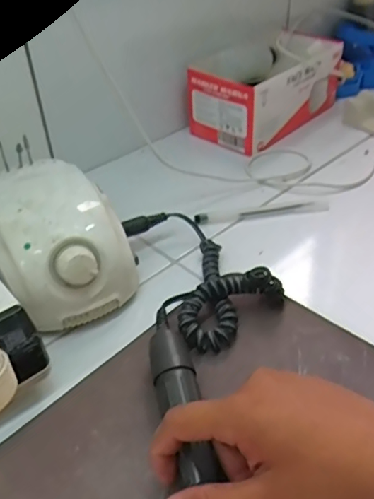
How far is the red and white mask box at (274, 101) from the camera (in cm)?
66.7
